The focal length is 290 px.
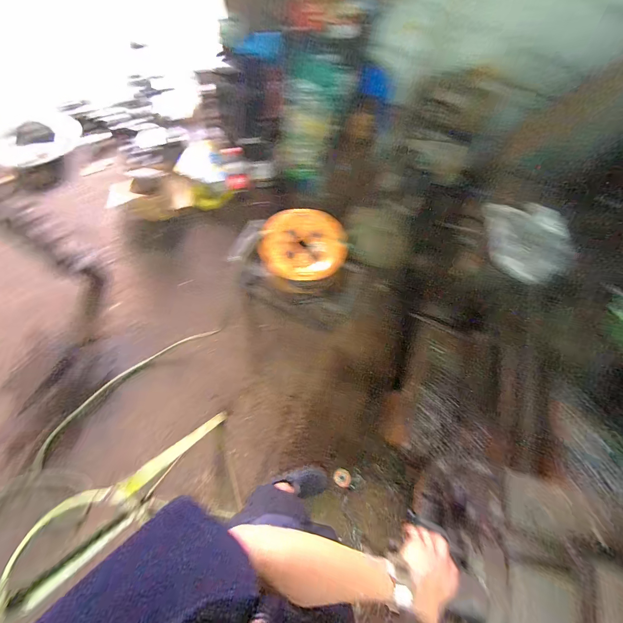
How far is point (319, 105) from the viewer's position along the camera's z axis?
147.0 cm

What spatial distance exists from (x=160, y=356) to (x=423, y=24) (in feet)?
6.38

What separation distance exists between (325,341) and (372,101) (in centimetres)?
124.6

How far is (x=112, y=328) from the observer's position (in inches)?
56.60

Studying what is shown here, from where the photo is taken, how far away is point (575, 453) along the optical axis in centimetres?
72.2

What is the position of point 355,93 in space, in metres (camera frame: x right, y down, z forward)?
(0.227, -1.116, 1.506)

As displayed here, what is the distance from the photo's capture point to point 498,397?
91.6cm

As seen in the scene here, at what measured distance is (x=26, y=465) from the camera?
118.8 centimetres

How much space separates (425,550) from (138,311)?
152.5cm

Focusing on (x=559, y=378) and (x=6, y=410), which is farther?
(x=6, y=410)

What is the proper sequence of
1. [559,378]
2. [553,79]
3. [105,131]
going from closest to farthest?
[559,378] → [553,79] → [105,131]

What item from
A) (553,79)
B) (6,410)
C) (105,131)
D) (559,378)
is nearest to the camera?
(559,378)

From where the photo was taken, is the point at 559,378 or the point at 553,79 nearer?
the point at 559,378

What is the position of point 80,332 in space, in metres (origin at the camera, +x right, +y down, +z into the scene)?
(-1.108, 0.102, 1.412)

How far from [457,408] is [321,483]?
70.3 centimetres

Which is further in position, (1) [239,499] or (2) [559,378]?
(1) [239,499]

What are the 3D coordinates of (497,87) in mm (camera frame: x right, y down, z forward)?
(837, -1007, 1322)

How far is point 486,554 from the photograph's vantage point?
0.53 metres

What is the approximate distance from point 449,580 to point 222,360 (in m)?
1.23

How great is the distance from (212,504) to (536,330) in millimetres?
1322

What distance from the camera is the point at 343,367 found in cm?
143.5

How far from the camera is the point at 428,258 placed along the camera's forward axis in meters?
1.25

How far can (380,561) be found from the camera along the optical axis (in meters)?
0.40
